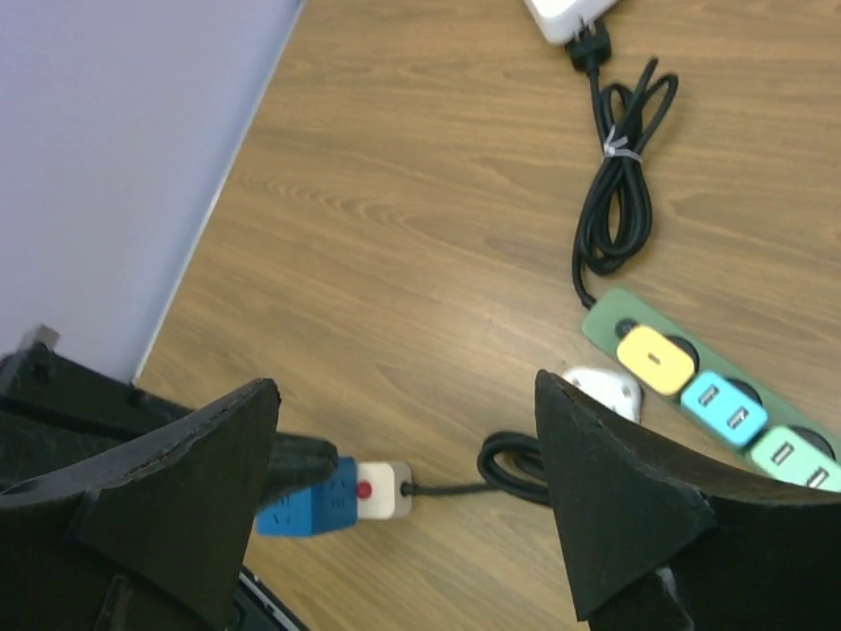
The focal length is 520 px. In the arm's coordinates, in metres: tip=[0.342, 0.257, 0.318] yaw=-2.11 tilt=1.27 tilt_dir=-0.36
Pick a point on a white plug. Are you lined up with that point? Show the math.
White plug: at (618, 391)
Spot straight below the gripper: (605, 459)
Offset right in the picture ≈ 0.019 m
Offset up in the picture ≈ 0.045 m
Picture right, in the arm's axes = (cos(yaw), sin(yaw)) = (cos(-2.11), sin(-2.11)) = (-0.513, -0.858)
Picture up, in the arm's axes = (-sin(yaw), cos(yaw)) = (0.858, -0.513)
Move = offset right × picture right + offset up × picture up = 0.019 × (-0.513, -0.858) + 0.045 × (0.858, -0.513) = (0.029, -0.039) m
New position = tip + move = (0.342, 0.257) + (0.029, -0.039) = (0.371, 0.218) m
Length of the move = √(0.029² + (-0.039)²) = 0.049 m
Lined up (within 0.02 m)? 0.049 ≥ 0.02, so no
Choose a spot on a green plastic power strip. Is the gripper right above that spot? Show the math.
Green plastic power strip: at (618, 308)
Spot straight below the gripper: (605, 459)
Offset right in the picture ≈ 0.028 m
Offset up in the picture ≈ 0.102 m
Picture right, in the arm's axes = (cos(yaw), sin(yaw)) = (cos(-2.11), sin(-2.11)) = (-0.513, -0.858)
Picture up, in the arm's axes = (-sin(yaw), cos(yaw)) = (0.858, -0.513)
Move = offset right × picture right + offset up × picture up = 0.028 × (-0.513, -0.858) + 0.102 × (0.858, -0.513) = (0.073, -0.076) m
New position = tip + move = (0.342, 0.257) + (0.073, -0.076) = (0.415, 0.181) m
Length of the move = √(0.073² + (-0.076)²) = 0.105 m
Lined up (within 0.02 m)? 0.105 ≥ 0.02, so no
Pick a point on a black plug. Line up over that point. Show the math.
Black plug: at (588, 51)
Spot straight below the gripper: (605, 459)
Offset right in the picture ≈ 0.036 m, ignoring height (the point only appears left of the landing spot because of the viewpoint)
Offset up in the picture ≈ 0.331 m
Picture right, in the arm's axes = (cos(yaw), sin(yaw)) = (cos(-2.11), sin(-2.11)) = (-0.513, -0.858)
Picture up, in the arm's axes = (-sin(yaw), cos(yaw)) = (0.858, -0.513)
Move = offset right × picture right + offset up × picture up = 0.036 × (-0.513, -0.858) + 0.331 × (0.858, -0.513) = (0.266, -0.201) m
New position = tip + move = (0.342, 0.257) + (0.266, -0.201) = (0.608, 0.056) m
Length of the move = √(0.266² + (-0.201)²) = 0.333 m
Already lined up (within 0.02 m)? 0.333 ≥ 0.02, so no
